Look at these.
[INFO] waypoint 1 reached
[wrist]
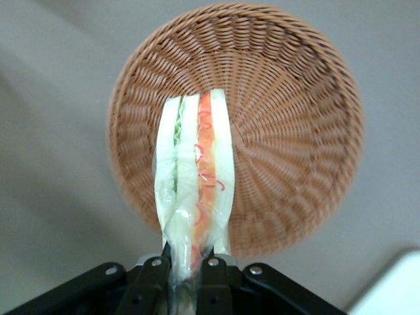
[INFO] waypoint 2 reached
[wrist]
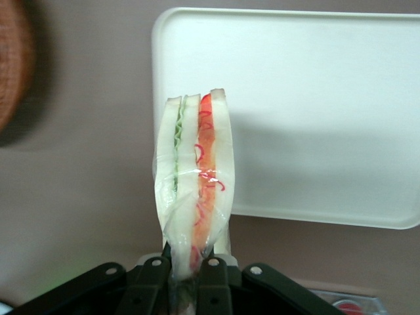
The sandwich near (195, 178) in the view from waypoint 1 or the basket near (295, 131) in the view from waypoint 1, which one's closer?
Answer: The sandwich.
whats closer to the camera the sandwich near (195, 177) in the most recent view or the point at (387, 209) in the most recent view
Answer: The sandwich near (195, 177) in the most recent view.
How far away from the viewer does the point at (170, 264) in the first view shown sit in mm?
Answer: 122 mm.
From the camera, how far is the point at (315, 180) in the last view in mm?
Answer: 354 mm.
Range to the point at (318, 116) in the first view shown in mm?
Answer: 312 mm.
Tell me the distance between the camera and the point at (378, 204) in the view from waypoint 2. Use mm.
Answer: 356 mm.
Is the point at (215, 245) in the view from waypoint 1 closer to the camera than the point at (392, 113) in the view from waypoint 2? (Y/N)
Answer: Y.
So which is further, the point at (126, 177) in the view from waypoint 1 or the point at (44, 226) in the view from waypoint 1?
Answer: The point at (44, 226) in the view from waypoint 1.
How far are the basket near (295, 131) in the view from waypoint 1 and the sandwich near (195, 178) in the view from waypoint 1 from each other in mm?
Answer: 209 mm.
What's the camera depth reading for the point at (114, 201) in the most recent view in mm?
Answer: 403 mm.
